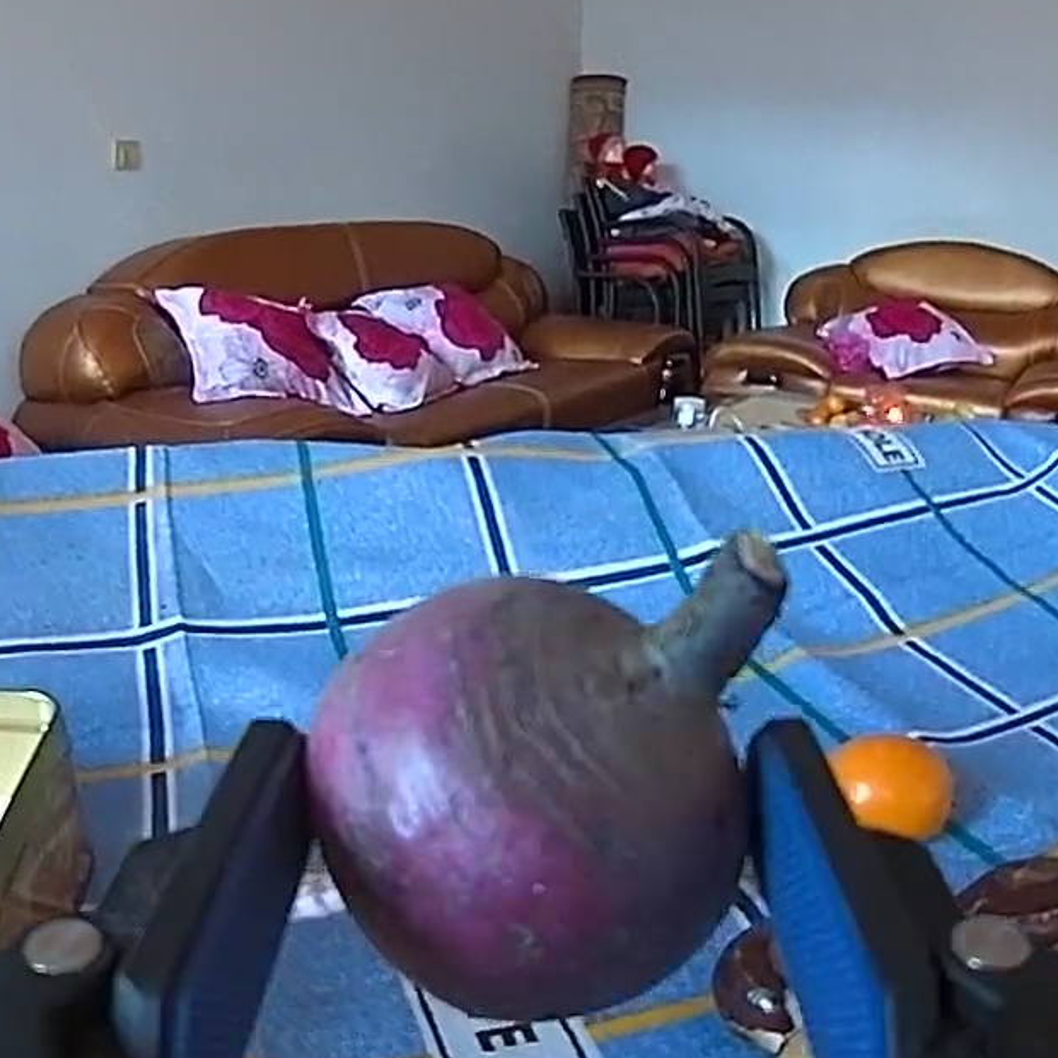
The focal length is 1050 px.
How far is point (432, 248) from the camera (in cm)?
355.1
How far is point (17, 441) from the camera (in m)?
1.971
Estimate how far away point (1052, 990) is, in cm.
6.8
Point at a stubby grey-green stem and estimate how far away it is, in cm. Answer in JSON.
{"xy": [703, 640], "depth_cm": 10.5}
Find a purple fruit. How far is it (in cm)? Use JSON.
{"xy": [523, 763], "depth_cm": 9.8}
